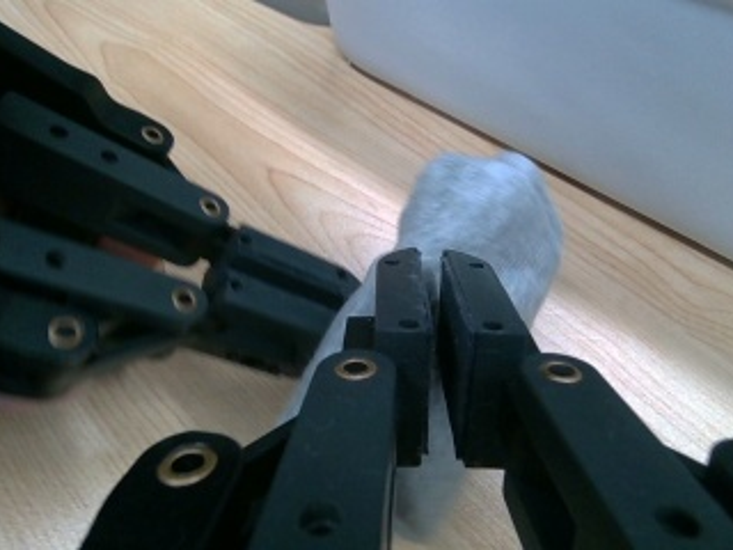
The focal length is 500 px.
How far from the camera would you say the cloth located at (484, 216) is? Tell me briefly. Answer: About 9.6 centimetres.
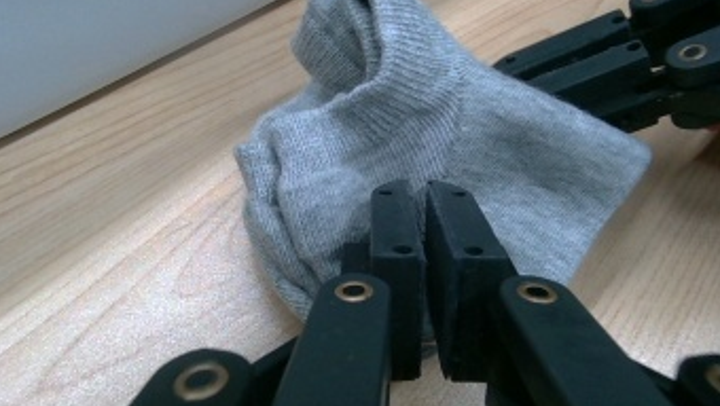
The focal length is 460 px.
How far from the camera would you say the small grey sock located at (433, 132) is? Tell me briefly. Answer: About 9.5 centimetres.
